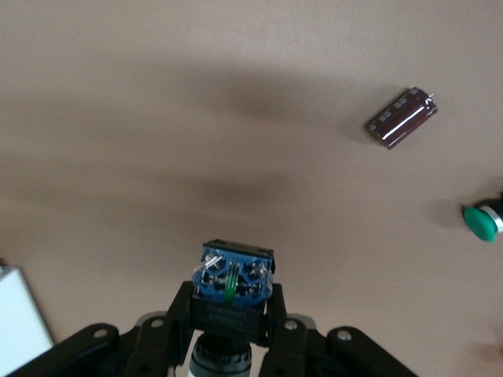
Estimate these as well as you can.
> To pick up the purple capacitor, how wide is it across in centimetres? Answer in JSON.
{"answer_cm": 3.2}
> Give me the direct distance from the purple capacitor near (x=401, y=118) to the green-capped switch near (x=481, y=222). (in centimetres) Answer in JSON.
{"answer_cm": 14.0}
